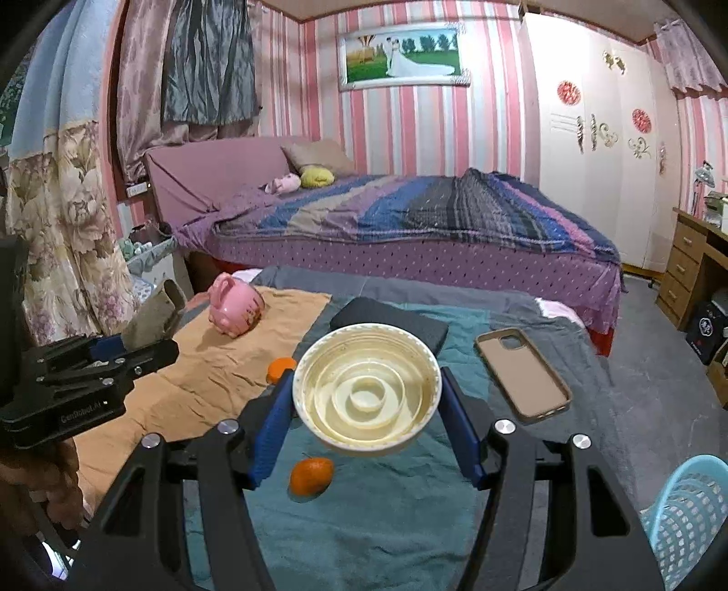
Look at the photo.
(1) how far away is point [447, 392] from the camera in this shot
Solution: Its depth is about 9.7 cm.
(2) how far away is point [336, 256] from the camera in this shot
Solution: Its depth is about 100.2 cm.
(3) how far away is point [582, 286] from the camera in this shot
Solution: Its depth is about 71.7 cm.
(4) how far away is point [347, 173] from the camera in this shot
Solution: Its depth is about 255.6 cm.
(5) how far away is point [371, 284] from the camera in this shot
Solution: Its depth is about 48.7 cm.
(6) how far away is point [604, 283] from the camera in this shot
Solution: Its depth is about 67.3 cm.
